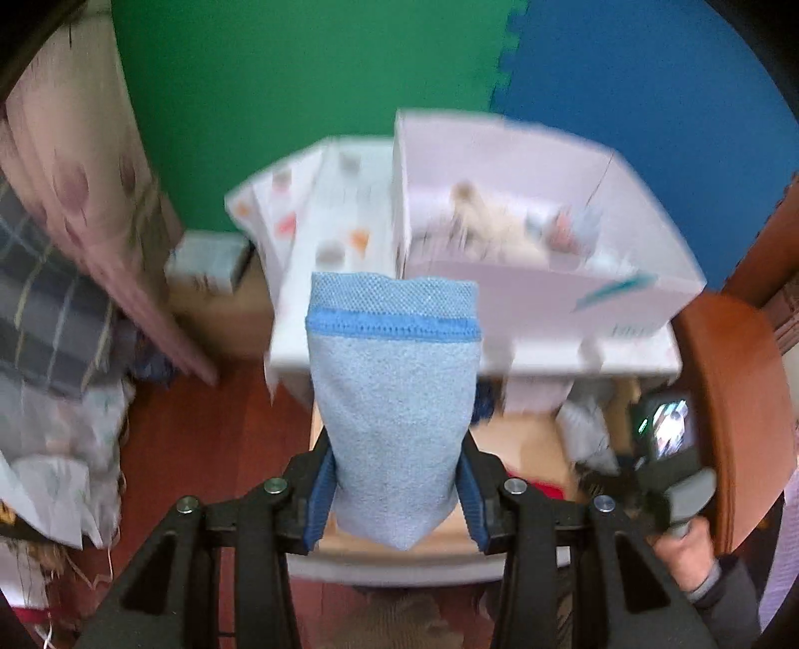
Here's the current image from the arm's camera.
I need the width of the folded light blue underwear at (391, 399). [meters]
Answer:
roughly 0.047 m
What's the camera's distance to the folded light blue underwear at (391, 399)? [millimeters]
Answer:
Maybe 80 mm.
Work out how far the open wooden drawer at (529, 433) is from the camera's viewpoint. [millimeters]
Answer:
It's 378 mm away.
